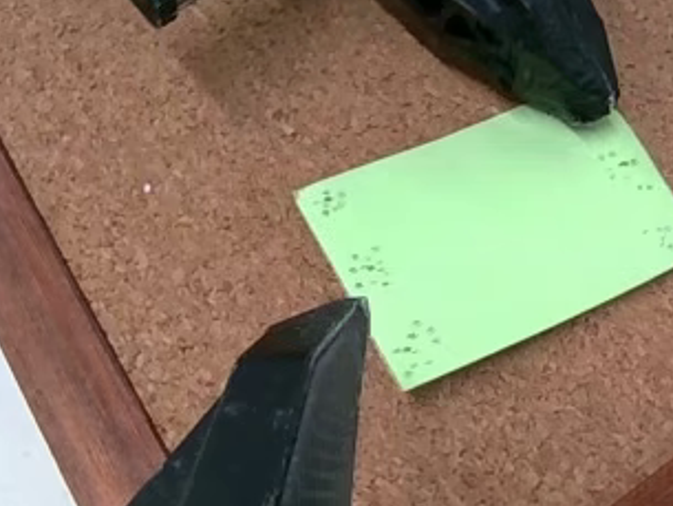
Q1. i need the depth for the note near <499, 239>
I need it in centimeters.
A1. around 18.7 centimeters

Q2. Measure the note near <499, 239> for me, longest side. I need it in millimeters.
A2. around 75 millimeters

